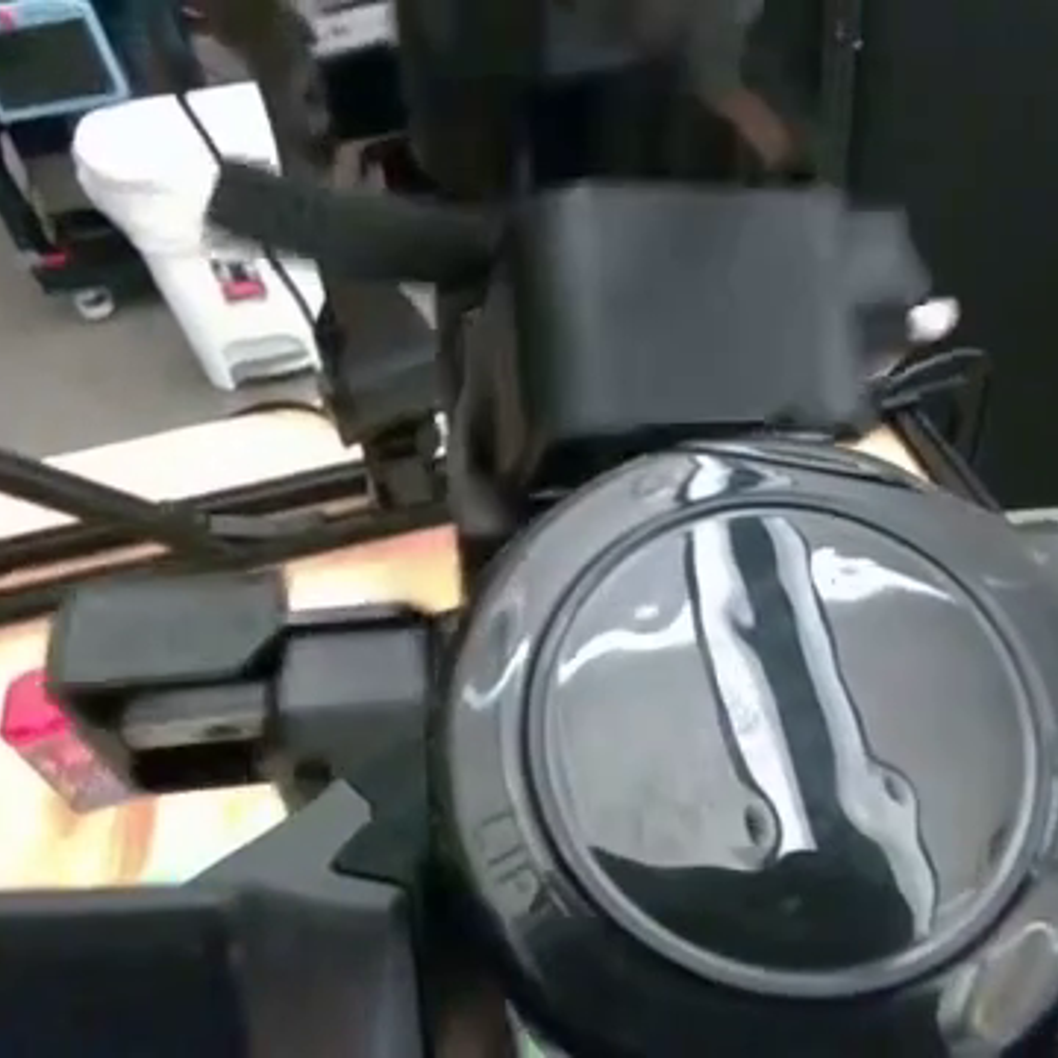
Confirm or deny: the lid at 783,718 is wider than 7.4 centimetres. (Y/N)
N
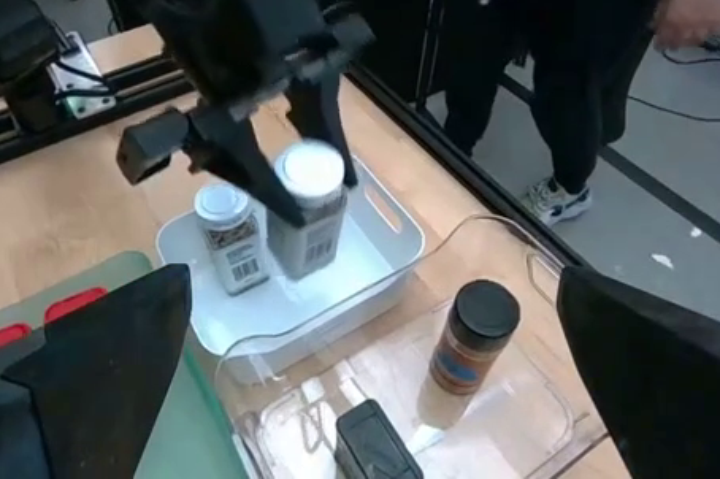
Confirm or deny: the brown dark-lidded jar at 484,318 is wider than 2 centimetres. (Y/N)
Y
